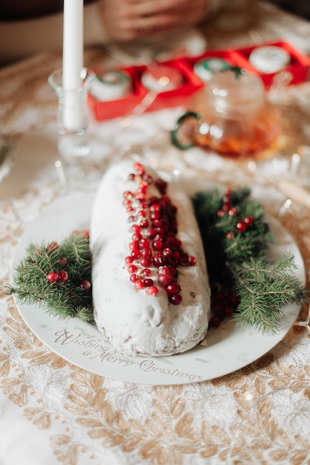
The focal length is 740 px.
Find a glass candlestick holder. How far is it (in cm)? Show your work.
Location: (73, 116)
Opposite edges: (61, 70), (73, 163)
Apparent span = √((73 − 61)² + (163 − 70)²) = 94 px
Actual span ≈ 12.0 cm
Distance = focal length × actual span / apparent span = 740 × 12.0 / 94 = 94.5 cm
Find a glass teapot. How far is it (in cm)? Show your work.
Location: (229, 116)
Opposite edges: (171, 132), (274, 105)
Apparent span = √((274 − 171)² + (132 − 105)²) = 106 px
Actual span ≈ 14.6 cm
Distance = focal length × actual span / apparent span = 740 × 14.6 / 106 = 101.9 cm
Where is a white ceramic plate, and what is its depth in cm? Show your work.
Location: (129, 368)
Opposite edges: (13, 268), (265, 353)
Apparent span = √((265 − 13)² + (353 − 268)²) = 266 px
Actual span ≈ 27.3 cm
Distance = focal length × actual span / apparent span = 740 × 27.3 / 266 = 75.9 cm
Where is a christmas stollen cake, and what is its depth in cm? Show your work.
Location: (147, 264)
Opposite edges: (130, 160), (162, 354)
Apparent span = √((162 − 130)² + (354 − 160)²) = 197 px
Actual span ≈ 20.4 cm
Distance = focal length × actual span / apparent span = 740 × 20.4 / 197 = 76.6 cm
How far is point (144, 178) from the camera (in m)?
0.857
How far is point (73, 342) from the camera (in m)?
0.759
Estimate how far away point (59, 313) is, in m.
0.771
